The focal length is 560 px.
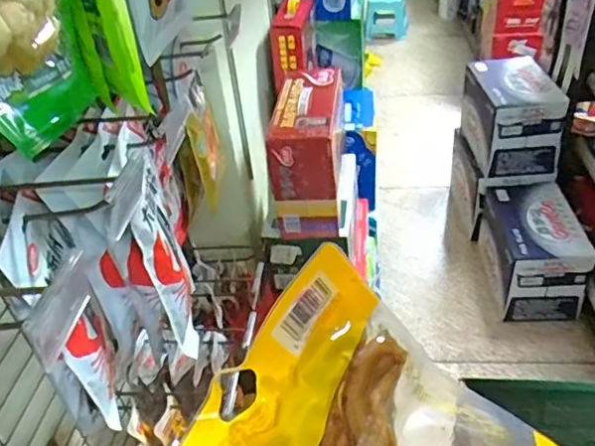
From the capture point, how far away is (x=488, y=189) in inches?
75.11

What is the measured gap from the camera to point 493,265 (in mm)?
1841

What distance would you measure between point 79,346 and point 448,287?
157.0 cm

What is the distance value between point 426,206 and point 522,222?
531 millimetres

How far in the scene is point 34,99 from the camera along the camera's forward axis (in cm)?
36.7

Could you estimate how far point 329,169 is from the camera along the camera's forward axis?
0.887m

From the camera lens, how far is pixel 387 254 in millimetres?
1981

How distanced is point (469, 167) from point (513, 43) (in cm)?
81.9

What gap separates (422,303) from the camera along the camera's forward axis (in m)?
1.843

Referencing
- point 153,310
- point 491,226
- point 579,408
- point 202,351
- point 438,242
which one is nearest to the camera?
point 153,310

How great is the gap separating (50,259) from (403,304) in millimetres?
1499

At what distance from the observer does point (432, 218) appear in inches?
86.35

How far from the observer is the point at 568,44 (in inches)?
66.88

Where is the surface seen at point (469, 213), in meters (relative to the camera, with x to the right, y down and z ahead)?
(0.652, -0.038, 2.103)

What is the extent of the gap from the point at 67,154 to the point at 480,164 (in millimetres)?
1654

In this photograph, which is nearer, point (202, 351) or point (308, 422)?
point (308, 422)

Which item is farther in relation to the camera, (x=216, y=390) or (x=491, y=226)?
(x=491, y=226)

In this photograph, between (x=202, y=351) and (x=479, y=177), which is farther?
(x=479, y=177)

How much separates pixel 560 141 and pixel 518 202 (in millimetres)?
258

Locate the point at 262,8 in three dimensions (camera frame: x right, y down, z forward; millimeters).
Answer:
(-74, -460, 1187)

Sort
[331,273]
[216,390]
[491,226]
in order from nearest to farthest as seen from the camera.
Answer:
[216,390], [331,273], [491,226]

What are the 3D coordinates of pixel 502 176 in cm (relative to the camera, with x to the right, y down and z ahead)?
(70.8, -16.2, 191.6)

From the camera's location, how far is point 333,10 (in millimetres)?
1348
